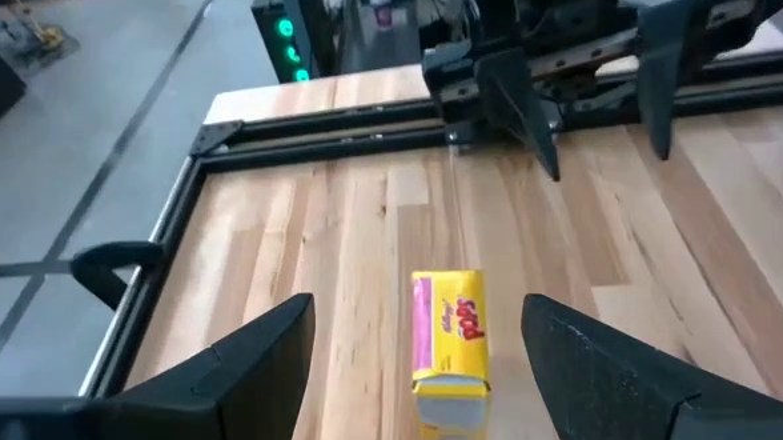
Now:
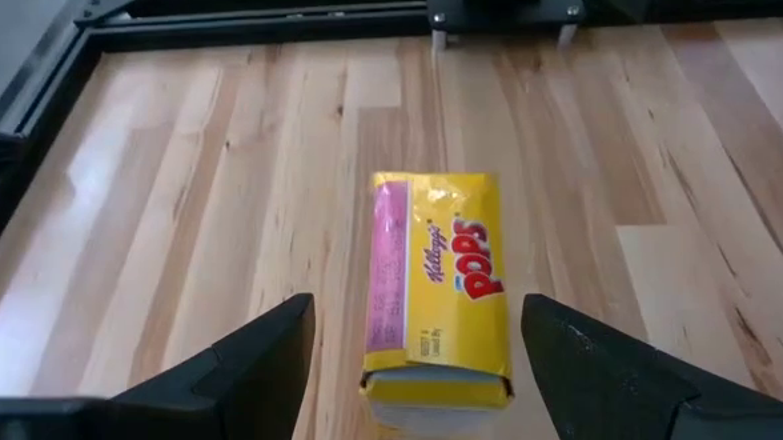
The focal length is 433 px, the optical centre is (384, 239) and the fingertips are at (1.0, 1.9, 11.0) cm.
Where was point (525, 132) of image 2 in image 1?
[522, 218]
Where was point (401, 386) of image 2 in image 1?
[433, 386]
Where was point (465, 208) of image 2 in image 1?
[463, 292]
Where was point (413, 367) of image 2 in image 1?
[438, 376]
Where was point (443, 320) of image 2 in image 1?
[452, 352]
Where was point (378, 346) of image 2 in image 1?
[420, 367]
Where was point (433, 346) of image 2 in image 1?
[447, 364]
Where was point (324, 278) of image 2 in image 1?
[380, 334]
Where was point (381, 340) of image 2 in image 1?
[421, 364]
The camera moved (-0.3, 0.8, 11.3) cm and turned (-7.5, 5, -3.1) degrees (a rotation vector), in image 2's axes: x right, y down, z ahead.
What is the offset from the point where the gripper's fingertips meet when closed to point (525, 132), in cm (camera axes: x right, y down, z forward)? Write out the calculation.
In image 1: (522, 218)
Lens distortion: small
Without the rotation = (522, 218) rotated by (7.5, -5, 3.1) degrees = (485, 168)
Shift in x = 485 − 525 = -40 px
Pixels from centre = 485 − 384 = 101 px
Depth = (focal length × move right − pixels from centre × move ahead) / shift = (433 × (-0.3) − 101 × 11.3) / (-40) = (-129.9 − 1141.3) / (-40) = -1271.2 / (-40) = 31.8 cm
Right of the camera = (x − centre x) × depth / focal length = (525 − 384) × 31.8 / 433 = 10.4 cm
Down from the camera = (y − centre y) × depth / focal length = (132 − 239) × 31.8 / 433 = -7.9 cm
Offset = (right, down, depth) − fingertips = (10.4, -7.9, 31.8) − (1.0, 1.9, 11.0) = (9.4, -9.8, 20.8) cm
If I closed now, would that point be between the fingertips? no
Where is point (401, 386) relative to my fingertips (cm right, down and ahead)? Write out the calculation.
In image 1: (433, 386)
Lens distortion: small
Without the rotation = (433, 386) rotated by (7.5, -5, 3.1) degrees = (388, 326)
Shift in y = 326 − 386 = -60 px
Pixels from centre = 326 − 239 = 87 px
Depth = (focal length × move down − pixels from centre × move ahead) / shift = (433 × 0.8 − 87 × 11.3) / (-60) = (346.4 − 983.1) / (-60) = -636.7 / (-60) = 10.6 cm
Right of the camera = (x − centre x) × depth / focal length = (401 − 384) × 10.6 / 433 = 0.4 cm
Down from the camera = (y − centre y) × depth / focal length = (386 − 239) × 10.6 / 433 = 3.6 cm
Offset = (right, down, depth) − fingertips = (0.4, 3.6, 10.6) − (1.0, 1.9, 11.0) = (-0.6, 1.7, -0.4) cm
If I closed now, would that point be between the fingertips? maybe
